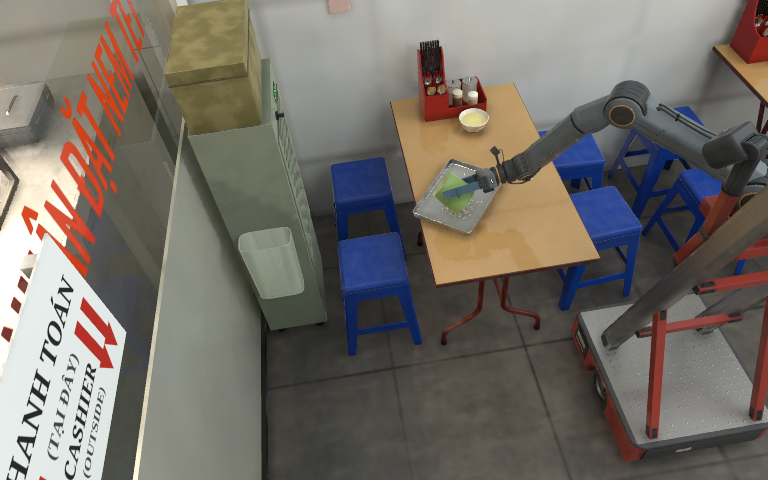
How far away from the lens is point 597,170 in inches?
103.99

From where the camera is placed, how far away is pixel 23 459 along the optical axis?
768 millimetres

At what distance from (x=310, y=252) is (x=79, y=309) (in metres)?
1.343

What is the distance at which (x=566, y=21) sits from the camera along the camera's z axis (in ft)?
8.060

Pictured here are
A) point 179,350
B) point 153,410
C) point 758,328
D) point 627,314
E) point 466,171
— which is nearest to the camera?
point 153,410

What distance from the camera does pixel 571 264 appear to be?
1921 millimetres

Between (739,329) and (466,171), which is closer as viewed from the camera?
(466,171)

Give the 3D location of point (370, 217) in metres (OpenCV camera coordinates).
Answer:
(-0.072, -0.120, 3.098)

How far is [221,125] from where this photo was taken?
175.5 cm

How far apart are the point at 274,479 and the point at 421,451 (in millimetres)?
581

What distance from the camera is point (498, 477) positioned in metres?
2.189

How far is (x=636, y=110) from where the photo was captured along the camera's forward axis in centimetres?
154.7

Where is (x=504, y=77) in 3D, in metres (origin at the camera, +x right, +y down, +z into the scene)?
(0.546, -0.736, 2.627)

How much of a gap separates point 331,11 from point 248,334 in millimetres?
1338

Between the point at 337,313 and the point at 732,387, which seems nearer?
the point at 732,387

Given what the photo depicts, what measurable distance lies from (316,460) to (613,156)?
2.159 metres

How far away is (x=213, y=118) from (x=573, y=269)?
157.4 centimetres

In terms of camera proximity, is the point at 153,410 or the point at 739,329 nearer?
the point at 153,410

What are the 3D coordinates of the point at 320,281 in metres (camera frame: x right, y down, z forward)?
(-0.285, 0.186, 2.600)

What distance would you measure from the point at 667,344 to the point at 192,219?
6.045 feet

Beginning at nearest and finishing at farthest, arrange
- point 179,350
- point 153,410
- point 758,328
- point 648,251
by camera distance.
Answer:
point 153,410 → point 179,350 → point 758,328 → point 648,251

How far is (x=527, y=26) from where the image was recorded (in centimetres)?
244.8

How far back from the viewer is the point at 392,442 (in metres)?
2.306
